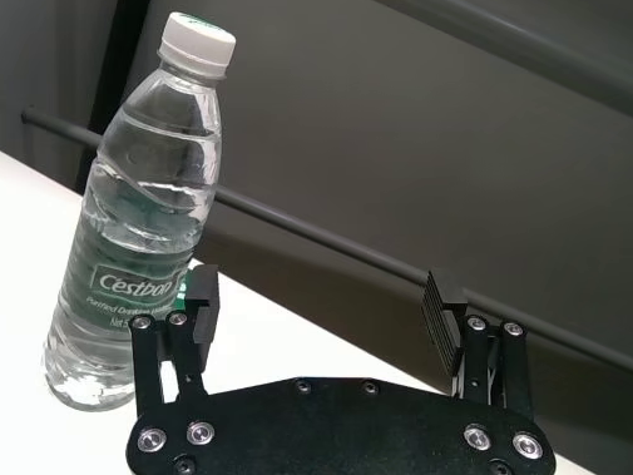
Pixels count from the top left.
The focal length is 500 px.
The segment joining the spot at pixel <460, 112> and the bottle seen at <142, 253> has a length of six hundred eighty-seven millimetres.
The spot at pixel <365, 231> and the bottle seen at <142, 253> differ in depth, and the closer of them is the bottle seen at <142, 253>.
Comparing the spot at pixel <3, 322> with the spot at pixel <528, 89>, the nearer to the camera is the spot at pixel <3, 322>.
Out of the spot at pixel <224, 159> and the spot at pixel <357, 18>, the one further from the camera is the spot at pixel <224, 159>.
From where the picture was taken, the spot at pixel <607, 203> is about eight hundred thirty-eight millimetres away.
The spot at pixel <460, 112> lies at roughly eight hundred one millimetres from the camera.
The direct distance between the spot at pixel <607, 203> and the spot at pixel <3, 322> works out to eight hundred seventy-two millimetres.
The direct distance between the spot at pixel <528, 89> and the spot at pixel <357, 18> works out to two hundred eighty-nine millimetres.
